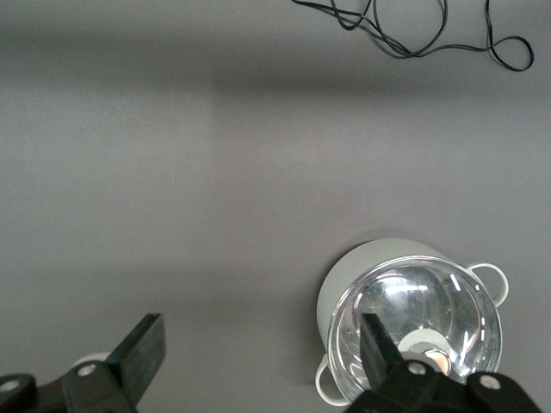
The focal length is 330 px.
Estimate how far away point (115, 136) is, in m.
0.562
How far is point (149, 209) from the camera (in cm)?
57.2
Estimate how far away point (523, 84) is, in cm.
55.5
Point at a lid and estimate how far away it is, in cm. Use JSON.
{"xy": [436, 311], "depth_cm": 53.4}
